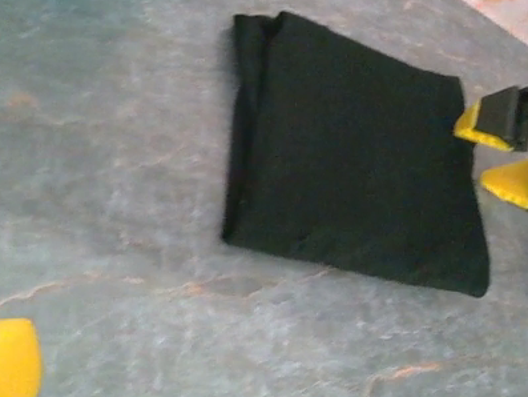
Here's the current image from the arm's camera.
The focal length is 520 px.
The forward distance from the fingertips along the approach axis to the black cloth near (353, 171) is 33.3 cm.
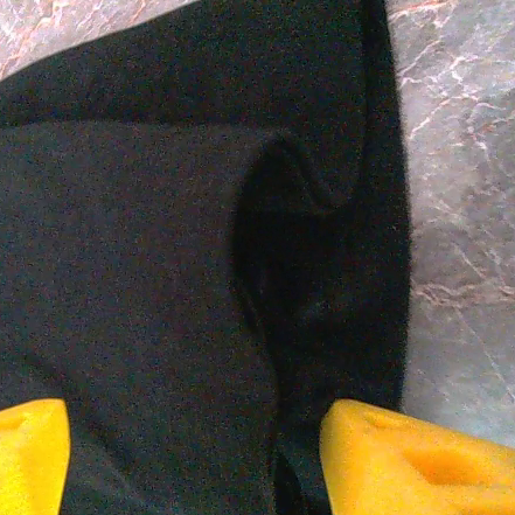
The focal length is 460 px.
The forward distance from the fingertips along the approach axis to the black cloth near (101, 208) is 5.8 cm.
